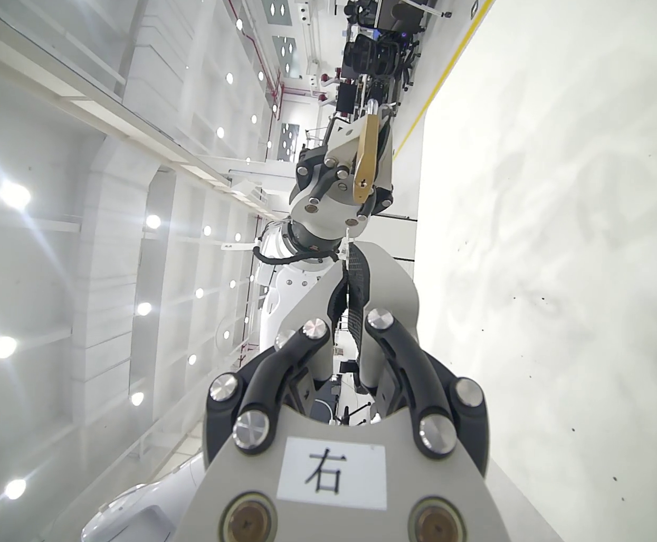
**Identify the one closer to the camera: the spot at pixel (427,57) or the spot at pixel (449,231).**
the spot at pixel (449,231)

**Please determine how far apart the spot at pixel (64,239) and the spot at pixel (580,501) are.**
3956 millimetres

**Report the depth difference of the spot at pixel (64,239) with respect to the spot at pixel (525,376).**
2348 millimetres

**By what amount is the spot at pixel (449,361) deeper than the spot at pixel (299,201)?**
180 millimetres

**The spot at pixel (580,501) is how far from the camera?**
163 millimetres

